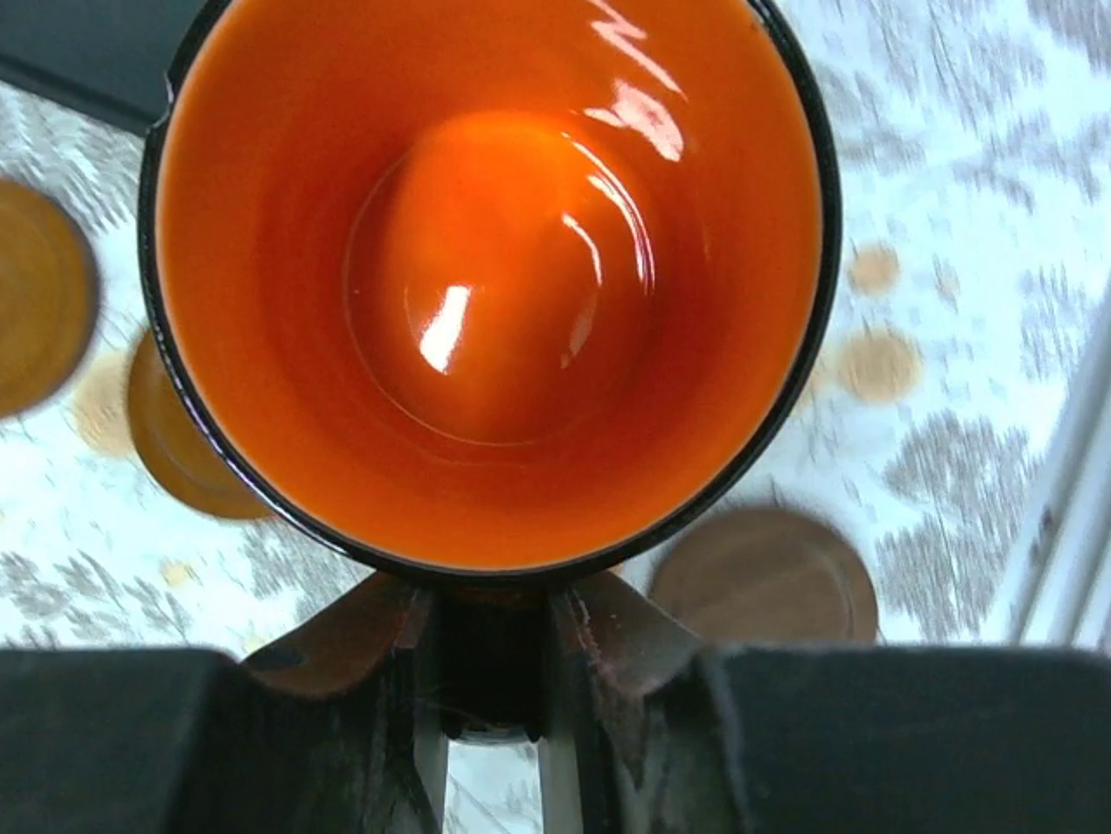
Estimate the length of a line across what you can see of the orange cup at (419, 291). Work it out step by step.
Physical span ≈ 8.7 cm
Edges: (144, 291), (832, 291)
Span in pixels = 832 - 144 = 688 px
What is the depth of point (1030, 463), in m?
0.294
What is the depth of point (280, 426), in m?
0.109
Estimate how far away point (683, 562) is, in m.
0.302
